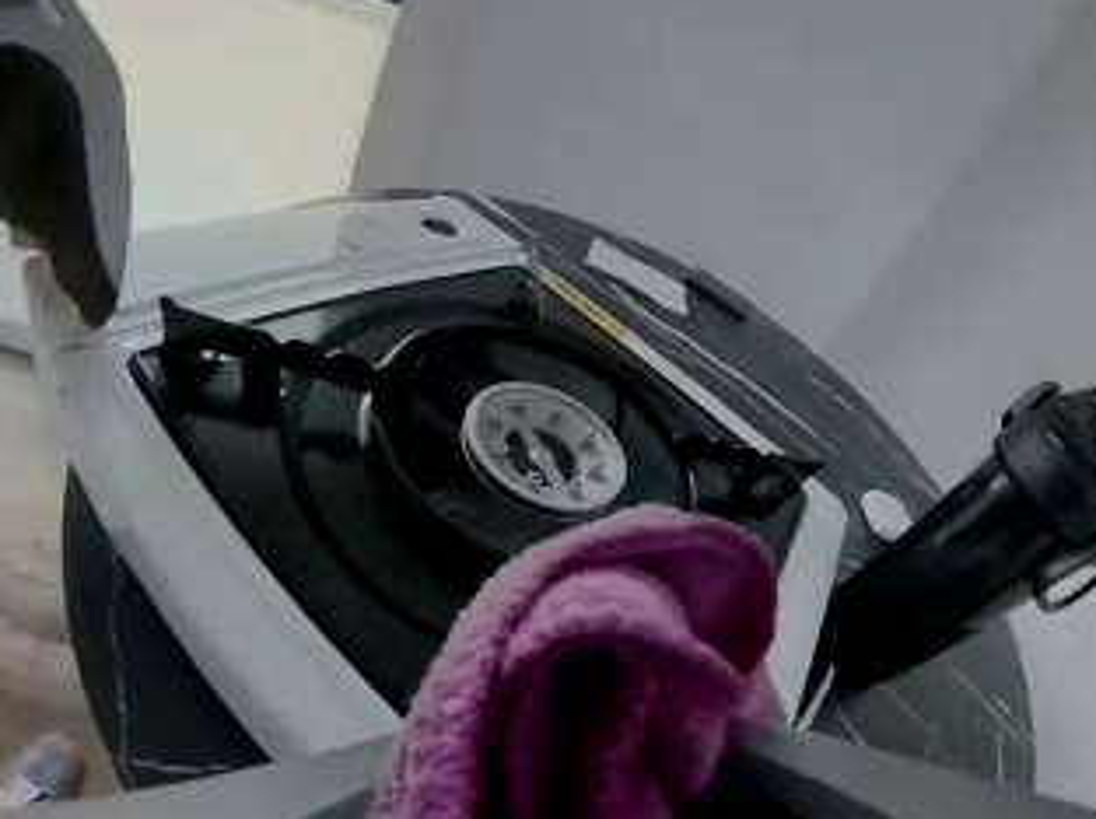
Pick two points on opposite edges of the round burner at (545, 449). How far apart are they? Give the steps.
Actual size ≈ 6.8 cm
Endpoints: (467, 406), (621, 491)
Apparent size = √((621 - 467)² + (491 - 406)²) = 176 px
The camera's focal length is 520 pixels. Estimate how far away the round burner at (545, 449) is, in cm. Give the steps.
Distance = focal length · actual size / apparent size = 520 · 6.8 / 176 = 20.1 cm
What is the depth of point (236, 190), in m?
1.05
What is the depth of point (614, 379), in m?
0.25
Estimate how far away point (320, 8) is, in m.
0.80
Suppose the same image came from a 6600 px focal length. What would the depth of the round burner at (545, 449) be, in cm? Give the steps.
Distance = focal length · actual size / apparent size = 6600 · 6.8 / 176 = 255.0 cm
